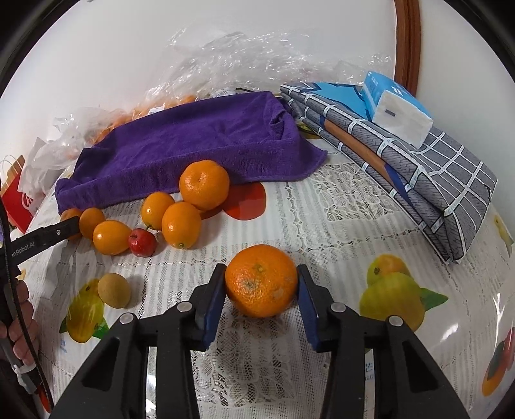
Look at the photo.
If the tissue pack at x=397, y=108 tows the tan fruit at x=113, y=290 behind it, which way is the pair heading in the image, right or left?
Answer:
right
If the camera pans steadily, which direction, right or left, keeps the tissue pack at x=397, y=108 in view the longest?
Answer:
right
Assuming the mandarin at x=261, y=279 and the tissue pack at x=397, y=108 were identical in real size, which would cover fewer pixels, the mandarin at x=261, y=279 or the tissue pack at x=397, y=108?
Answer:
the tissue pack
